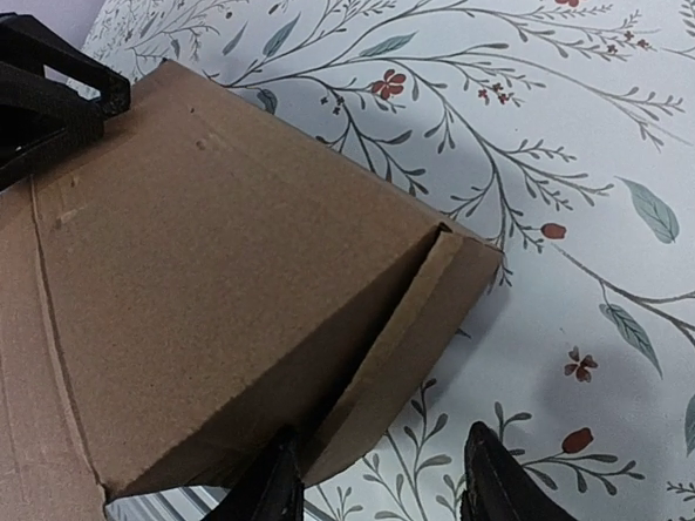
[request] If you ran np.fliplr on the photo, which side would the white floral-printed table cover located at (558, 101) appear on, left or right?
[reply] Left.
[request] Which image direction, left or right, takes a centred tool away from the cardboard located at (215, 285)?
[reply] Right.
